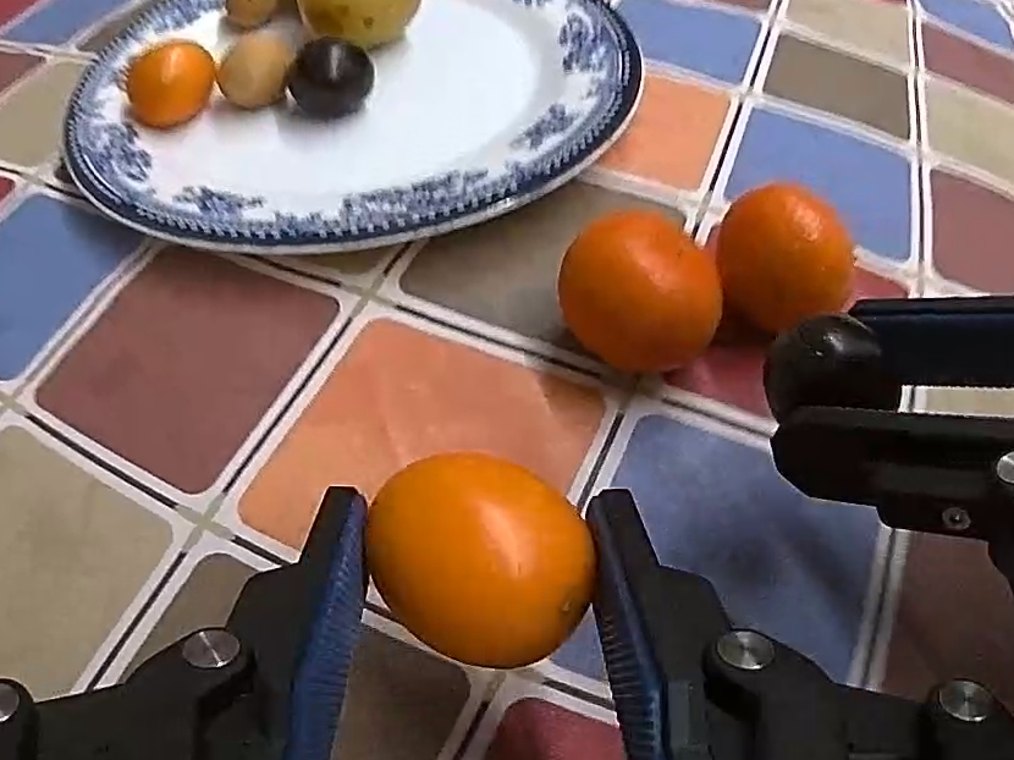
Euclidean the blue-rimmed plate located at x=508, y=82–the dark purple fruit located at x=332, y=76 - 0.07 meters.
